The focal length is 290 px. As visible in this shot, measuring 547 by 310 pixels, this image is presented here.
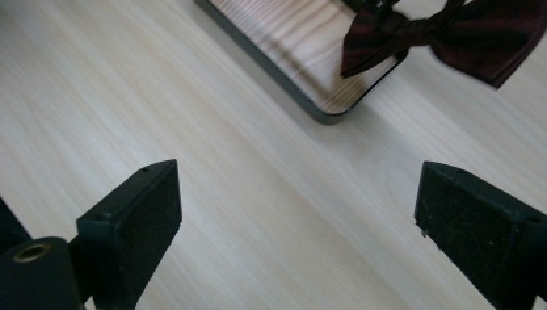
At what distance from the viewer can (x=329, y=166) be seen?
0.245m

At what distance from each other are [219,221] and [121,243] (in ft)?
0.592

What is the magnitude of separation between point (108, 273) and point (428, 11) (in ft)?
1.062

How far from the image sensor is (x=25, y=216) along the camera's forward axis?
0.803ft

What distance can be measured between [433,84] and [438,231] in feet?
0.694

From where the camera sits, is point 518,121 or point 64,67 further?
point 64,67

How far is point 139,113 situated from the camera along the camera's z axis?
0.854 ft

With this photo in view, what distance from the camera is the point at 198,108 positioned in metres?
0.259

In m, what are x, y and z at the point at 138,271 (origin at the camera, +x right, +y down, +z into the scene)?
(-0.034, 0.029, 0.070)

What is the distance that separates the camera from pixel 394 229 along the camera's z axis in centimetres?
23.3

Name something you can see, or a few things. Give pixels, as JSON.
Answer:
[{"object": "bow tie", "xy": [429, 29]}]

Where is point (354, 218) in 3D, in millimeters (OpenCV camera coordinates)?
(67, 53, 236)

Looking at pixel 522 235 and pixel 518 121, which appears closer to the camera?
pixel 522 235

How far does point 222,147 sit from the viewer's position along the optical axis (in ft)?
0.824

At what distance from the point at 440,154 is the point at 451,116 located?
0.037 meters

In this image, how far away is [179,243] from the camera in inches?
9.31

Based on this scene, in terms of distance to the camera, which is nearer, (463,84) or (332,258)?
(332,258)

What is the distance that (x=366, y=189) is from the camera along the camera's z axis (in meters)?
0.240
